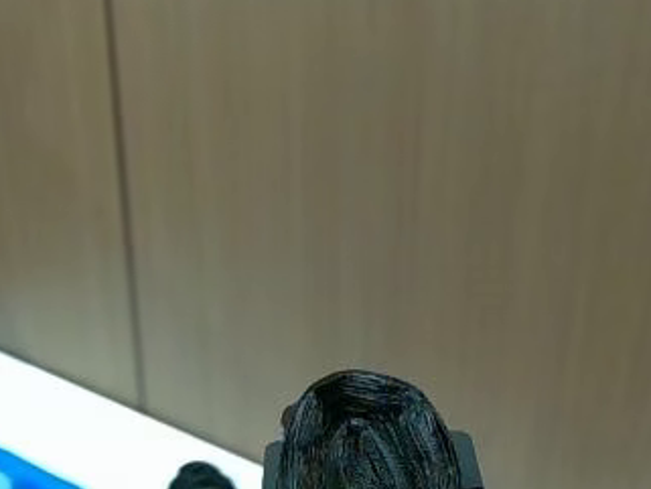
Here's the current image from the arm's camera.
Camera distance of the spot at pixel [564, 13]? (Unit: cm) 42.7
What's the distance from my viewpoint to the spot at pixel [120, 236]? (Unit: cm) 69.1
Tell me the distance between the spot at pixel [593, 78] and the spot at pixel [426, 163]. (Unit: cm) 11.8
